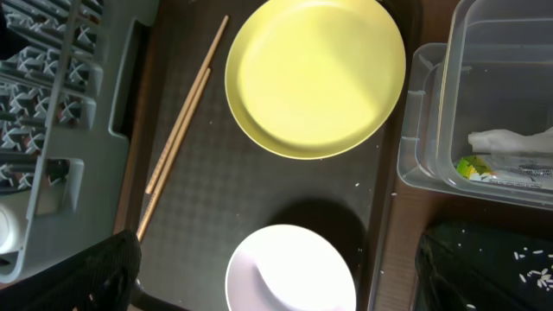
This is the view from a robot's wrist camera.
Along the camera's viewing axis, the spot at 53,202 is 12.0 inches out.
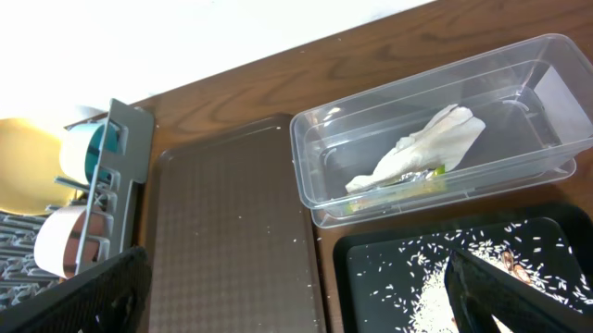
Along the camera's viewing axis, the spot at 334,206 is 14.6 inches out.
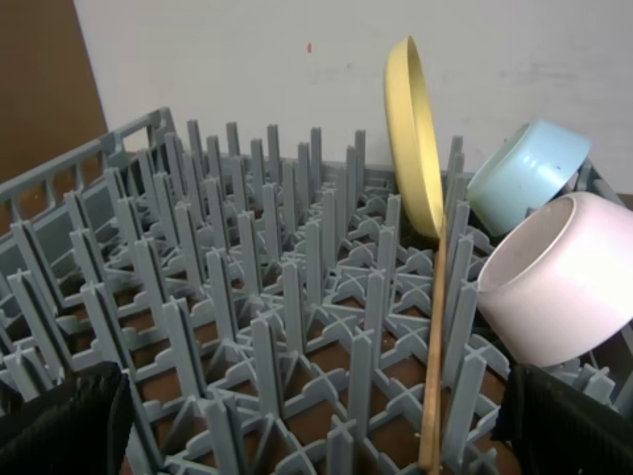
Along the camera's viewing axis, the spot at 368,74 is 21.9 inches out.
